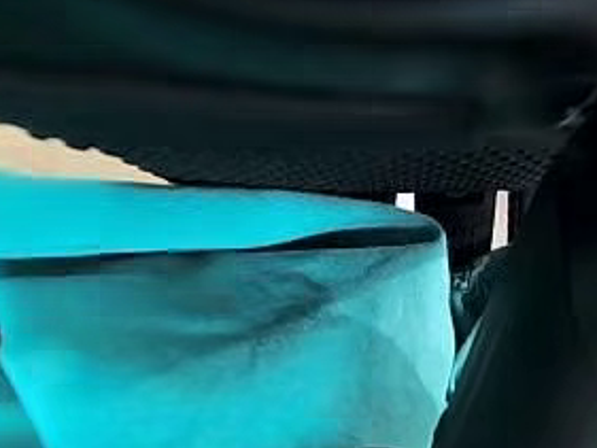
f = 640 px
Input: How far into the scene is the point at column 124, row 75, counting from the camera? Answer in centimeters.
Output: roughly 7 cm
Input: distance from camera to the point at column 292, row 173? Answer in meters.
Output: roughly 0.08 m
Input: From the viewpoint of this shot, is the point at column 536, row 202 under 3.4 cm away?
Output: no
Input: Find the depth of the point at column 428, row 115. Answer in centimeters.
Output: roughly 7 cm
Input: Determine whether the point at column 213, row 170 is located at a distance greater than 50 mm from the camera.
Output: yes
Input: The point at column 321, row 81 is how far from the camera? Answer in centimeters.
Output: roughly 6 cm
